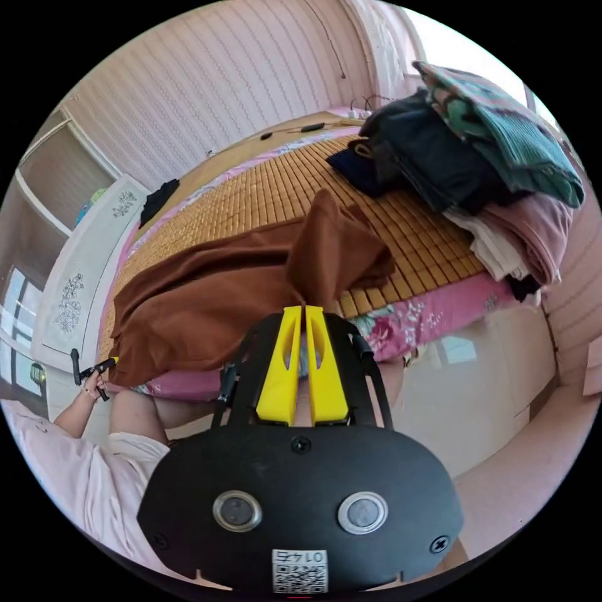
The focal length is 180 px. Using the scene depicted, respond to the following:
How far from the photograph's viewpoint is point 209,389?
0.989 ft

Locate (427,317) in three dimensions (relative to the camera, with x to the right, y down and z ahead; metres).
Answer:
(0.187, 0.014, 0.223)

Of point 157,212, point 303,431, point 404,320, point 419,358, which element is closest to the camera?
point 303,431

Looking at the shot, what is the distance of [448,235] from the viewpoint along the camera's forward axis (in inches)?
9.42

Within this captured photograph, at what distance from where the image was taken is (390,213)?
0.296 meters

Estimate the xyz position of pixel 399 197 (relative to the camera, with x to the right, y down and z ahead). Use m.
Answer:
(0.212, -0.239, 0.304)

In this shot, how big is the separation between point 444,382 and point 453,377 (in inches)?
1.79

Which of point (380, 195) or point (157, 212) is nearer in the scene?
point (380, 195)

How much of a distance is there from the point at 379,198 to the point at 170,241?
0.760 metres

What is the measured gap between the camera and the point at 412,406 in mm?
540

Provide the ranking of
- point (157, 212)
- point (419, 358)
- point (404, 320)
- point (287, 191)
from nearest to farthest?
point (404, 320), point (287, 191), point (419, 358), point (157, 212)

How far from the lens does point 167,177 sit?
1.141 meters

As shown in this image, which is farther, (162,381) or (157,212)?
(157,212)

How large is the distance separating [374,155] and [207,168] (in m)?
1.253

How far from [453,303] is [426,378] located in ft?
1.698

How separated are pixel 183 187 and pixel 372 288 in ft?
4.907

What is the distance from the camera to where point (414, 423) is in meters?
0.514

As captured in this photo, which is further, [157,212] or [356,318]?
[157,212]

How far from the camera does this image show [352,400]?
6.2 centimetres

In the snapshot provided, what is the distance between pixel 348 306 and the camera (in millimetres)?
255

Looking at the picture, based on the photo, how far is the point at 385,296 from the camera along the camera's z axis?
0.242 meters

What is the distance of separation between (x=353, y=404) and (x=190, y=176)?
69.91 inches

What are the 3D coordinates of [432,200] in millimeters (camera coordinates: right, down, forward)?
(209, -171, 205)
